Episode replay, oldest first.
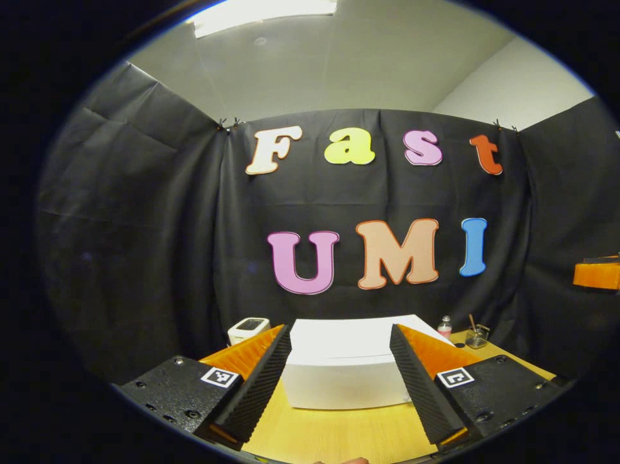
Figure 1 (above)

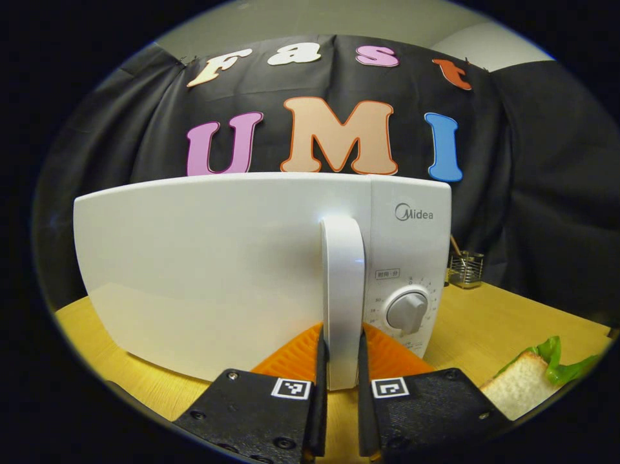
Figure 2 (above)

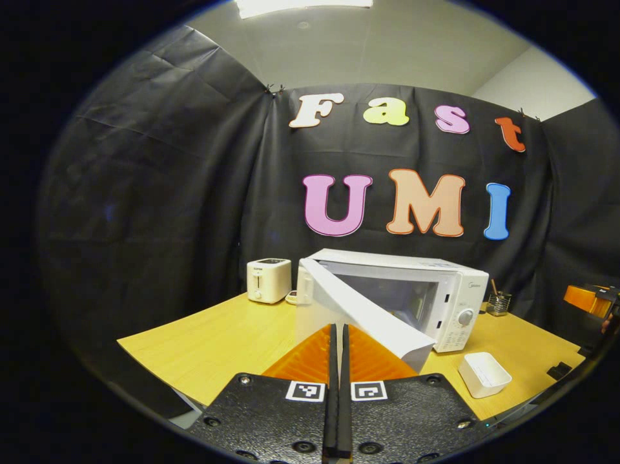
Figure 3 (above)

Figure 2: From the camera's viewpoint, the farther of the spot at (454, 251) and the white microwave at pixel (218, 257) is the spot at (454, 251).
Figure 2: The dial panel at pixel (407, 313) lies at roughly 12.9 cm from the camera.
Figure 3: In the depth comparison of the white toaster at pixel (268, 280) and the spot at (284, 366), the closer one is the spot at (284, 366).
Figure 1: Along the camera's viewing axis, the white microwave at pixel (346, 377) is 32.9 cm out.
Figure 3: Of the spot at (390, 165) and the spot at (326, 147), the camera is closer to the spot at (390, 165).
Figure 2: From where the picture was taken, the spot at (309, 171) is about 55.0 cm away.
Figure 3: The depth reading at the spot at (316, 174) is 90.8 cm.
